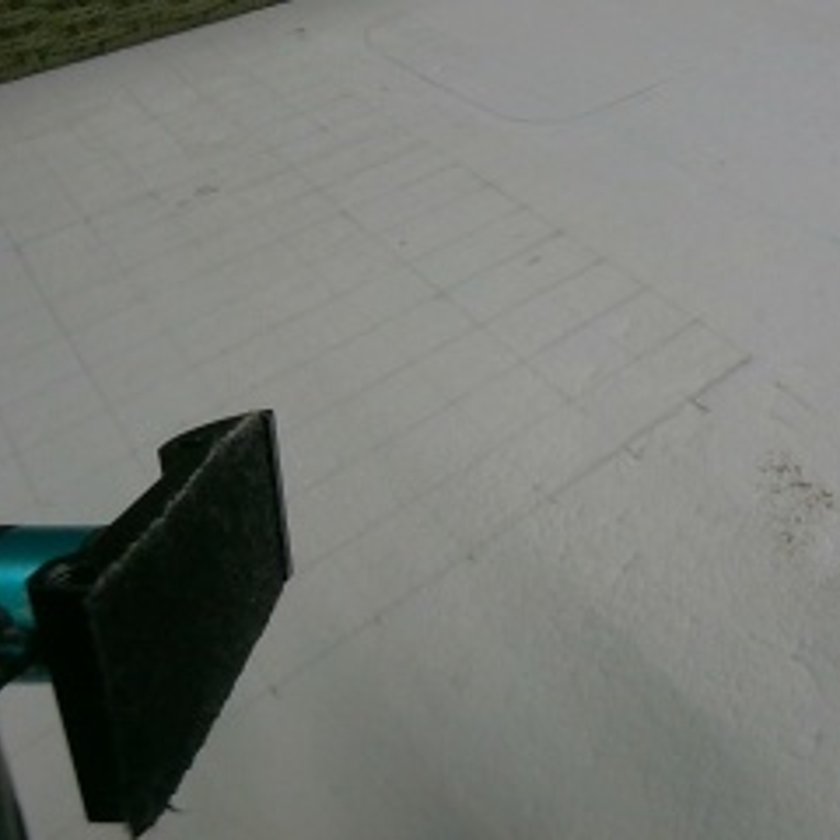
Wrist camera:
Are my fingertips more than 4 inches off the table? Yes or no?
no

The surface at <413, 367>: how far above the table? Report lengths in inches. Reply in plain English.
Its height is 0.0 inches.

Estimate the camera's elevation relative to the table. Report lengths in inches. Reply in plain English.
The camera is at 5.7 inches.

